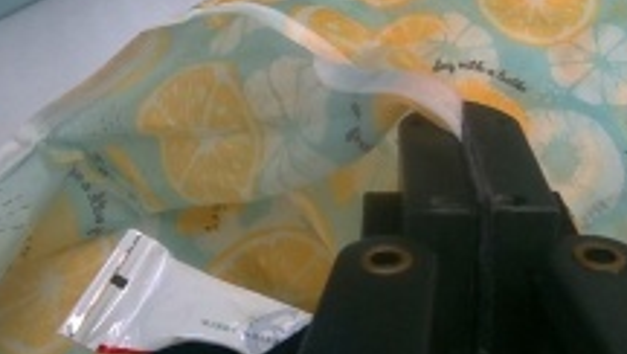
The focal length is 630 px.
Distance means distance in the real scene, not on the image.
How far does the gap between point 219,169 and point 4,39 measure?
15.7 cm

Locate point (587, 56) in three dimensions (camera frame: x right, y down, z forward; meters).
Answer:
(0.116, -0.051, 0.251)

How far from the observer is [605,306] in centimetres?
6.2

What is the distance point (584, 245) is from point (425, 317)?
0.078 ft

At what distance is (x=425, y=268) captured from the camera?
0.232 feet

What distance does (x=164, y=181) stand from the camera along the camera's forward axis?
219mm

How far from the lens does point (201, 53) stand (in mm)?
188

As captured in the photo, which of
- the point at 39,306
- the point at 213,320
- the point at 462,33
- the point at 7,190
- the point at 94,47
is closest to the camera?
the point at 213,320

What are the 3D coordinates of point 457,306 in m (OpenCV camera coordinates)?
(0.019, 0.017, 0.081)

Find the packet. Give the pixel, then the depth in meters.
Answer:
(164,306), 0.186 meters

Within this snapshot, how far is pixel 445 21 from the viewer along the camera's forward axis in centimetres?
26.6

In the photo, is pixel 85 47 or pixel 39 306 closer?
pixel 39 306

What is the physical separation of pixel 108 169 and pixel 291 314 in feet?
0.289

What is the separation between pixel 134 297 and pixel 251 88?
68 mm

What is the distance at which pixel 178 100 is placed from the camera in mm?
197

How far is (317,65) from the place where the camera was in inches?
6.43

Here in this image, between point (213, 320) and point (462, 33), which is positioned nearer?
point (213, 320)

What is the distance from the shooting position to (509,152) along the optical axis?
91mm
